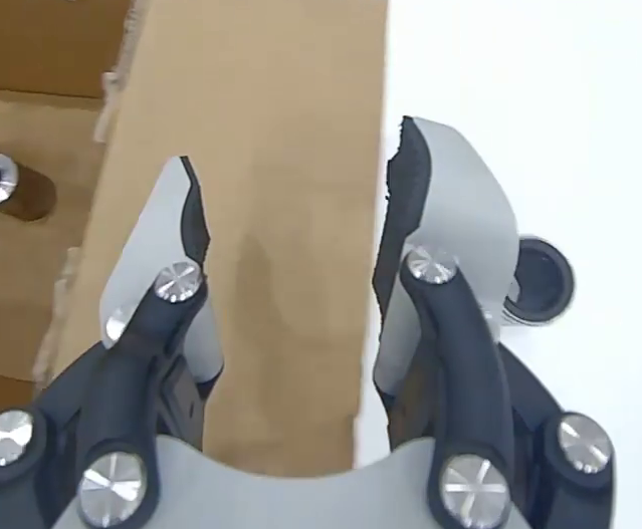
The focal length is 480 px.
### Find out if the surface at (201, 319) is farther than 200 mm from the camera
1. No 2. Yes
1

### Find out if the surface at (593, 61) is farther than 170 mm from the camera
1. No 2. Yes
2

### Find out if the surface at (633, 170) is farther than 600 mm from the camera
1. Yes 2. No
2

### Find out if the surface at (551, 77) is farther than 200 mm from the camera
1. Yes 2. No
1

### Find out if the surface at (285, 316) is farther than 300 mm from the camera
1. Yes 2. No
2

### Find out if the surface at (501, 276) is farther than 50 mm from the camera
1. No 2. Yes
2

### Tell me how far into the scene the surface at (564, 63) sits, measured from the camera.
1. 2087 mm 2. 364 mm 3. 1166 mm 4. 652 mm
2

